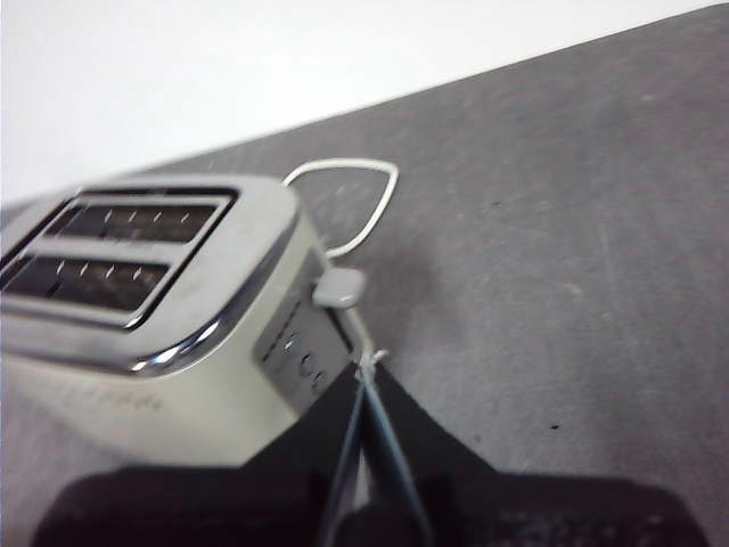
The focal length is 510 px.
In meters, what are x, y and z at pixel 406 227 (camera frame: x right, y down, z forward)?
(0.034, -0.047, 0.540)

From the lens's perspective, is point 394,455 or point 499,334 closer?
point 394,455

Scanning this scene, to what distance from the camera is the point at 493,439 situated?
35.8 centimetres

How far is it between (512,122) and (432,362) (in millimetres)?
343

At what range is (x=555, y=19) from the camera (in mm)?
670

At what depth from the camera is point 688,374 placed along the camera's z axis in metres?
0.351

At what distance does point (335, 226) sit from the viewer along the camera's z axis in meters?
0.575

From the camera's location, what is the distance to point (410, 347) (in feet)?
1.419

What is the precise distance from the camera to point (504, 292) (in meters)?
0.443

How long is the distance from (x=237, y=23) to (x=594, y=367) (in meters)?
0.596

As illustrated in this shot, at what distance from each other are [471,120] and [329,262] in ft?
1.270

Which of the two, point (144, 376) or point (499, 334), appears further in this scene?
point (499, 334)

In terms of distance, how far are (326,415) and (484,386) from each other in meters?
0.311

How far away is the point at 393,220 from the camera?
553mm

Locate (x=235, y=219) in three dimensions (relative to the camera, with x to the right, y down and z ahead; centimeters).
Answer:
(-8.2, -3.1, 30.5)

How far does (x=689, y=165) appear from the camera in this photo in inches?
19.01

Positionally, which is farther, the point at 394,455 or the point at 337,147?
the point at 337,147
